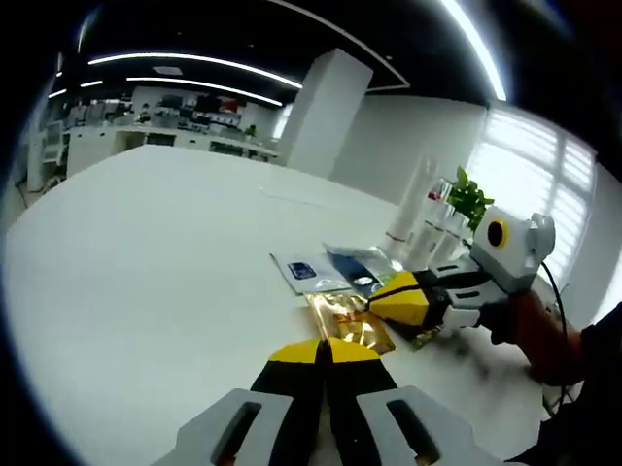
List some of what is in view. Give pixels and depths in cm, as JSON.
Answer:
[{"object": "table", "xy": [147, 252], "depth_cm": 12.9}, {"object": "gold sachet", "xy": [348, 323], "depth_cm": 14.3}, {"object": "dark sachet", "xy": [358, 262], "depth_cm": 25.4}, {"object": "plant", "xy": [467, 198], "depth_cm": 78.4}, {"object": "white sachet", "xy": [309, 272], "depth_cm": 20.1}]

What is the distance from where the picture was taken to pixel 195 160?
19.16 inches

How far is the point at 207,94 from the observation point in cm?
356.3

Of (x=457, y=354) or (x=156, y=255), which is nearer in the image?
(x=156, y=255)

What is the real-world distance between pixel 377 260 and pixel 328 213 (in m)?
0.187

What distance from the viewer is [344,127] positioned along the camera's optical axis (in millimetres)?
2603

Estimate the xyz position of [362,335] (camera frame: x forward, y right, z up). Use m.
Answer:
(0.137, 0.030, -0.065)

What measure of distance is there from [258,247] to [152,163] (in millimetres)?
405

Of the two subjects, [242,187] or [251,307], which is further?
[242,187]

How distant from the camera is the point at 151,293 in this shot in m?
0.101

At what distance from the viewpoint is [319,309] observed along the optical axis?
144mm

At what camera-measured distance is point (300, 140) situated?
2.459 meters

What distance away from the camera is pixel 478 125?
1.740 meters

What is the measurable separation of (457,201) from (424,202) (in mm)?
694

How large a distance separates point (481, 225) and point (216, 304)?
0.246m

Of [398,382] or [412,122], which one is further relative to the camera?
[412,122]

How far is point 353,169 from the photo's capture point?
11.636 ft

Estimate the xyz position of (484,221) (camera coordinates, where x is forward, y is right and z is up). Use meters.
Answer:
(0.158, 0.163, 0.024)
